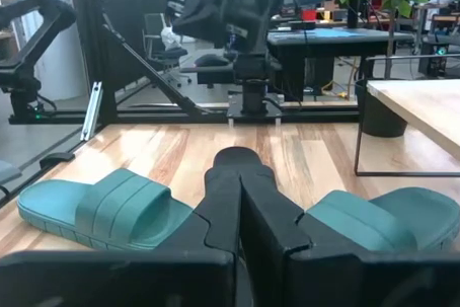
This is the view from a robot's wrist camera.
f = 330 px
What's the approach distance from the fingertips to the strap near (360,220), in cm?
16.2 cm ahead.
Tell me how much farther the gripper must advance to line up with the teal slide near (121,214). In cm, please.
Around 20.9 cm forward.
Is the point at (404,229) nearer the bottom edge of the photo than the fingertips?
Yes.
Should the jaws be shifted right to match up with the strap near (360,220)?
yes
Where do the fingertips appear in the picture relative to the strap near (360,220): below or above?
In the picture, the fingertips are above the strap near (360,220).
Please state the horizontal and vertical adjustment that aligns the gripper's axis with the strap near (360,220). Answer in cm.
In the gripper's own frame, pointing the fingers straight at the strap near (360,220) calls for a shift of 13.4 cm to the right and 13.5 cm down.
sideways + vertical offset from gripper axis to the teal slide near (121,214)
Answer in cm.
The gripper should go 10.4 cm to the left and 16.1 cm down.
